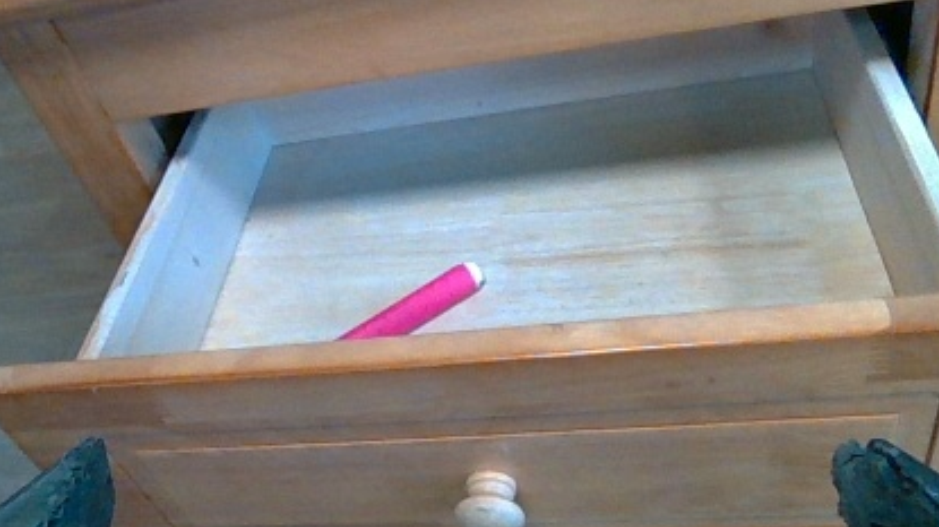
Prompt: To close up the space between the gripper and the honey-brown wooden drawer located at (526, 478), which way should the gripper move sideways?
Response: right

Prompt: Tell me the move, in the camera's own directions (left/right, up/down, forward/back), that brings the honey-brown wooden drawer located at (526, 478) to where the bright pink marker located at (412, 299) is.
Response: left: 0.038 m, up: 0.059 m, forward: 0.123 m

